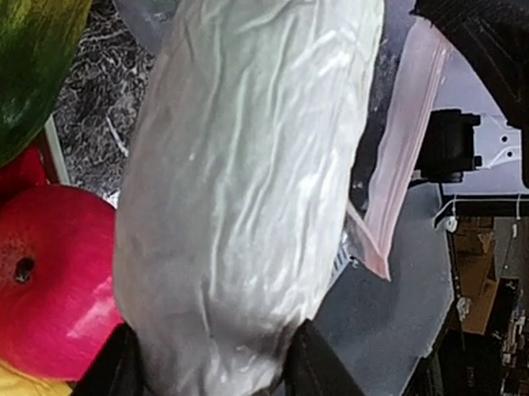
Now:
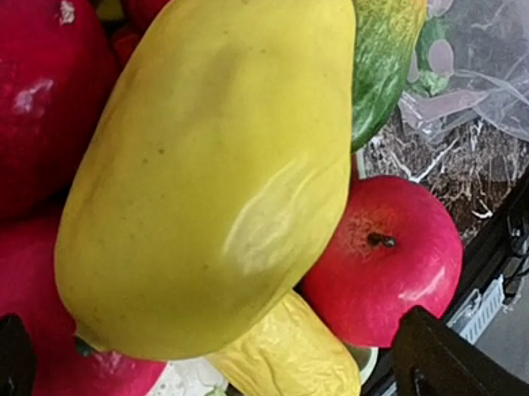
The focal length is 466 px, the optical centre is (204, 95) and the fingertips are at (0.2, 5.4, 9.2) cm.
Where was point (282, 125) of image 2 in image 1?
out of view
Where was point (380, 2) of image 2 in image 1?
out of view
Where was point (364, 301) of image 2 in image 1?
[5, 342]
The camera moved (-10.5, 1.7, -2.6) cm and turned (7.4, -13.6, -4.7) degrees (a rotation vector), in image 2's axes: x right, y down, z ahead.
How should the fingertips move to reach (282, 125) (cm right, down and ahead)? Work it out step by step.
In image 1: out of view, so can't triangulate
Estimated depth ≈ 9.2 cm
Right of the camera = (x − centre x) × depth / focal length = (282 − 204) × 9.2 / 466 = 1.5 cm
Down from the camera = (y − centre y) × depth / focal length = (125 − 95) × 9.2 / 466 = 0.6 cm
Offset = (right, down, depth) − fingertips = (1.5, 0.6, 9.2) − (0.2, 5.4, 9.2) = (1.3, -4.8, 0.0) cm
Is that point where the fingertips would close? no
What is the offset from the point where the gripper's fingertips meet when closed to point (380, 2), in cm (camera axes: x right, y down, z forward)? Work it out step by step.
In image 1: out of view, so can't triangulate
Estimated depth ≈ 18.1 cm
Right of the camera ≈ 7.3 cm
Down from the camera ≈ -3.9 cm
Offset = (right, down, depth) − fingertips = (7.3, -3.9, 18.1) − (0.2, 5.4, 9.2) = (7.1, -9.3, 8.9) cm
Is that point where the fingertips would close? no
